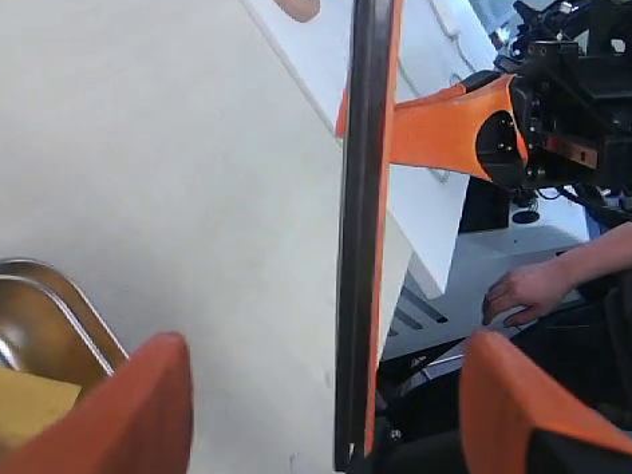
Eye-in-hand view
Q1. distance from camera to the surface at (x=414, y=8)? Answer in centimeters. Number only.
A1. 142.1

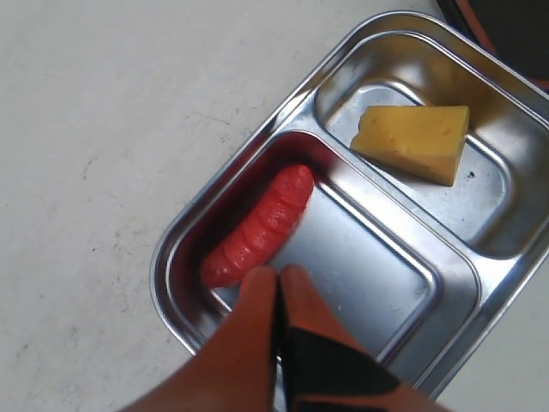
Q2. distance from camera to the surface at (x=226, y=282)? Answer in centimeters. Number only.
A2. 25.4

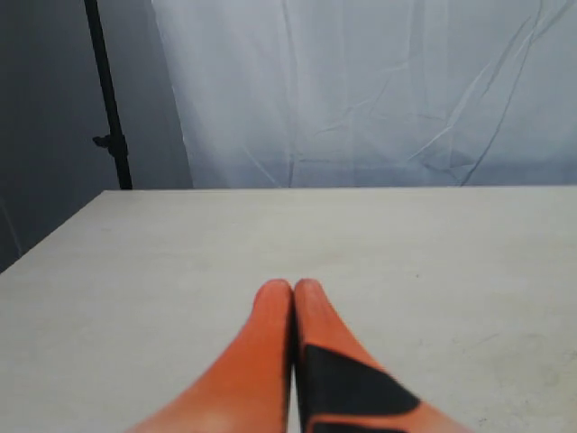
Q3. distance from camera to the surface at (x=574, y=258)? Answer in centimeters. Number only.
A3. 48.8

